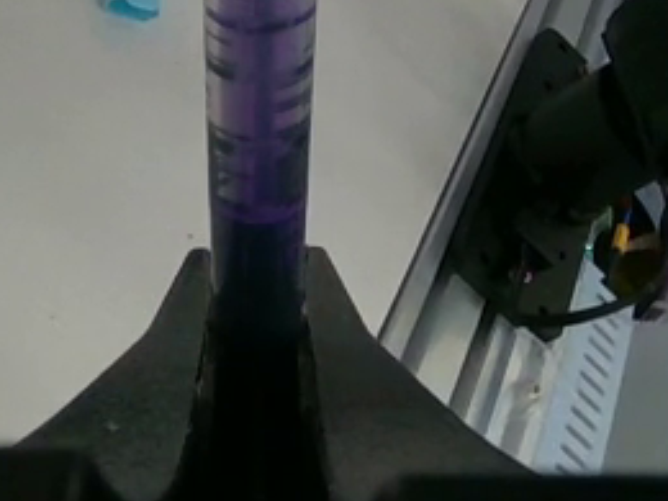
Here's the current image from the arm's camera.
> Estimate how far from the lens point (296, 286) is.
Maybe 4.3 in.
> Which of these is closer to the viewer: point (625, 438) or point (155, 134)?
Point (155, 134), by the look of it.
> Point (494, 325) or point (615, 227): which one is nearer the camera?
Point (494, 325) is nearer.
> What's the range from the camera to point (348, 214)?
Around 17.8 in.
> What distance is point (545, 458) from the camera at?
That's 18.4 in.
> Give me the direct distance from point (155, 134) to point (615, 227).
Straight line: 11.3 in.
